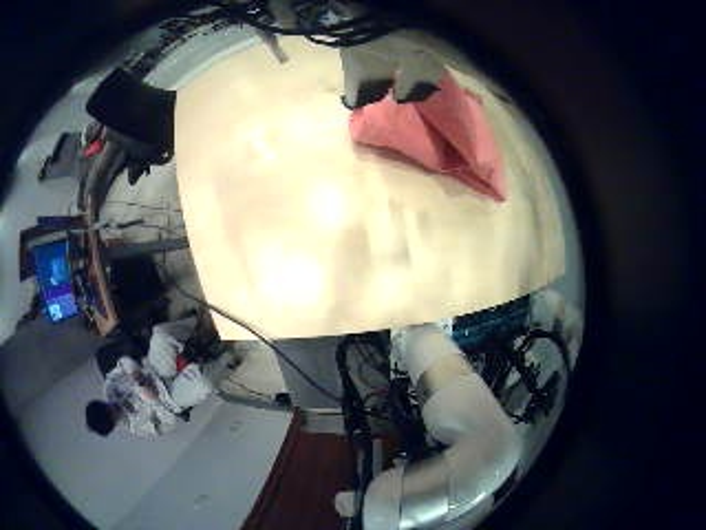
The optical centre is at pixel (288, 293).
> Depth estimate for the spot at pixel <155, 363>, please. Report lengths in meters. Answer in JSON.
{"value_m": 0.815}
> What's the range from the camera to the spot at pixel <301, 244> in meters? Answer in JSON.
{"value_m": 0.253}
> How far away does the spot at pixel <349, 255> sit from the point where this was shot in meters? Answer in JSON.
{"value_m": 0.235}
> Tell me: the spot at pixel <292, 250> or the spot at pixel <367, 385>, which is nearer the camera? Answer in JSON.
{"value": "spot at pixel <292, 250>"}
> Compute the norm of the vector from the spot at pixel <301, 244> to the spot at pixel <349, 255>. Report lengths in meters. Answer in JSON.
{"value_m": 0.077}
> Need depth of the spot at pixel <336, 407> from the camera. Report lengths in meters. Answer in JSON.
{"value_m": 0.546}
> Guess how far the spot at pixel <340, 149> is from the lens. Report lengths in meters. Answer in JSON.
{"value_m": 0.188}
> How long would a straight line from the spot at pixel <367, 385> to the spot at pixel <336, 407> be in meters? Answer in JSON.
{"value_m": 0.178}
